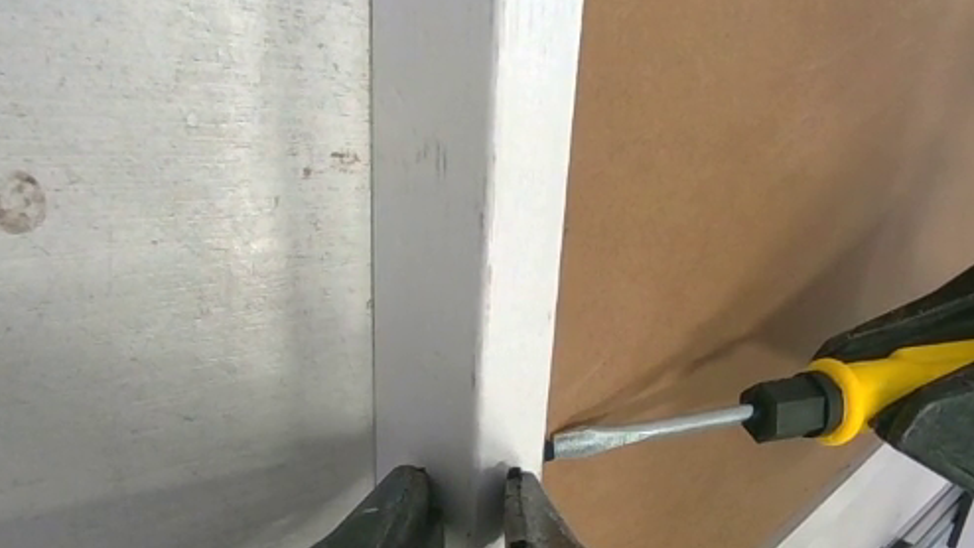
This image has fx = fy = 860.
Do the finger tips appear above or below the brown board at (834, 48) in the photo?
Below

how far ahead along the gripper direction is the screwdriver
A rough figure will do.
4 cm

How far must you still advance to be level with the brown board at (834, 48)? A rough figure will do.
12 cm

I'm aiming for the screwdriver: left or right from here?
Right

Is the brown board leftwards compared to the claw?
No

